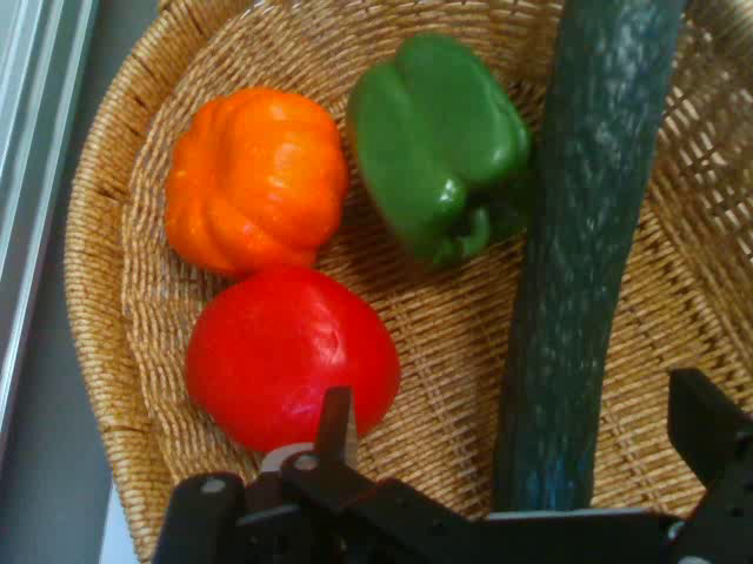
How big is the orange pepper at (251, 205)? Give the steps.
Actual size ≈ 7.7 cm
Edge pixels: (236, 276), (277, 90)
Apparent size = √((277 − 236)² + (276 − 90)²) = 190 px
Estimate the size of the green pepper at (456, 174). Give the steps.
Actual size ≈ 8.3 cm
Edge pixels: (385, 62), (497, 238)
Apparent size = √((497 − 385)² + (238 − 62)²) = 209 px
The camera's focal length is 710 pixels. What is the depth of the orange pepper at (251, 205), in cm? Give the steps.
Depth = focal length × actual size / apparent size = 710 × 7.7 / 190 = 28.8 cm
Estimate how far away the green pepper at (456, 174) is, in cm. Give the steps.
Depth = focal length × actual size / apparent size = 710 × 8.3 / 209 = 28.2 cm
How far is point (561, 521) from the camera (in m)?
0.111
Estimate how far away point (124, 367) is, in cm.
28.2
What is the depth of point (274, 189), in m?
0.271
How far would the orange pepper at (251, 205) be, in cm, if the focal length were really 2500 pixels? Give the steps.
Depth = focal length × actual size / apparent size = 2500 × 7.7 / 190 = 101.3 cm
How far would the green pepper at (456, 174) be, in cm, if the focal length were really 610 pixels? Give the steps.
Depth = focal length × actual size / apparent size = 610 × 8.3 / 209 = 24.2 cm
